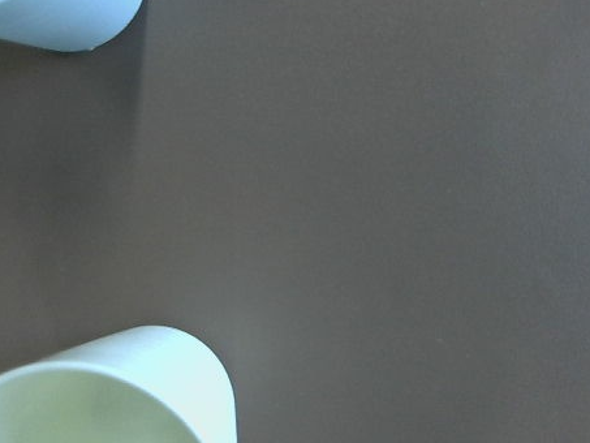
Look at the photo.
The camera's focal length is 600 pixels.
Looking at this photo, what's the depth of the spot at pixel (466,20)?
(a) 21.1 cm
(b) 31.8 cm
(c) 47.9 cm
a
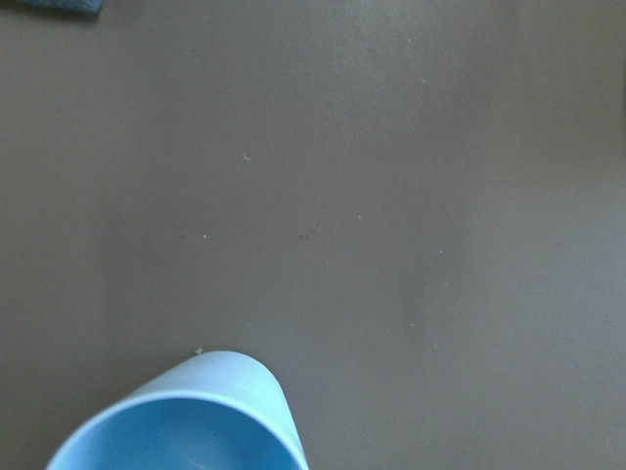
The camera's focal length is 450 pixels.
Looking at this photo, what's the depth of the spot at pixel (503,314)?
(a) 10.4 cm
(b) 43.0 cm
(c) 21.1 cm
c
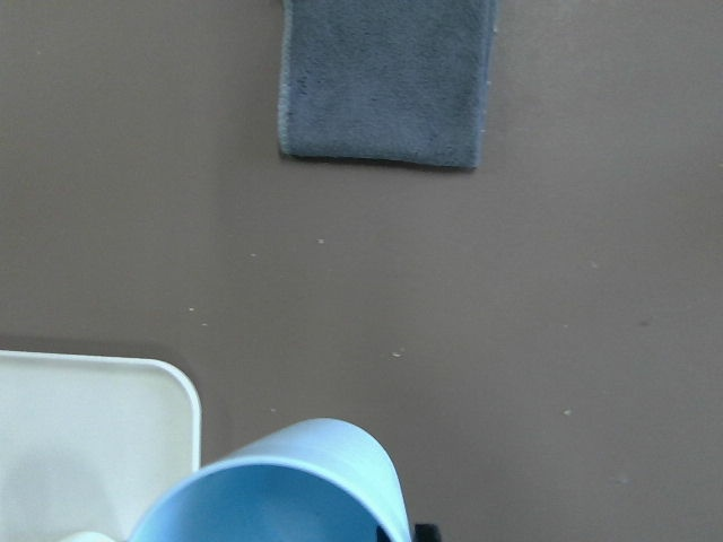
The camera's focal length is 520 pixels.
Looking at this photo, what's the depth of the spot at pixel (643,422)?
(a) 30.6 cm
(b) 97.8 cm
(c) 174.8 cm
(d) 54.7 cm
a
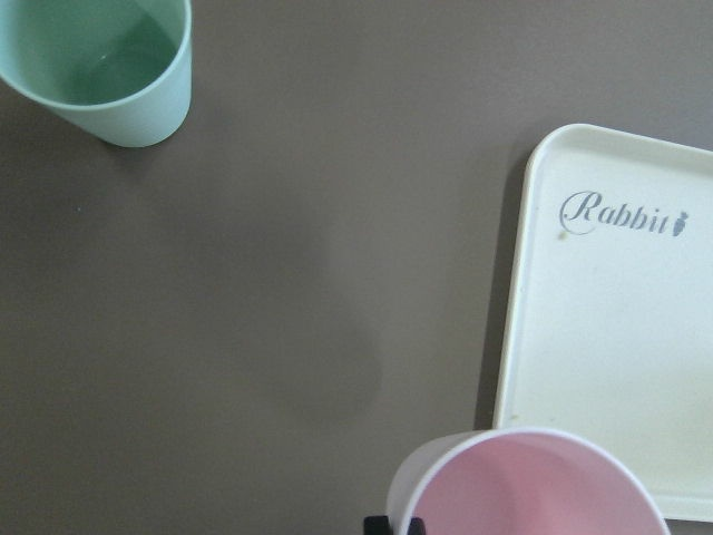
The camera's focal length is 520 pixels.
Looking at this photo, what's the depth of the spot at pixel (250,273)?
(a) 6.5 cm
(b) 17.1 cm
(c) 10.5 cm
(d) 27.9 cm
d
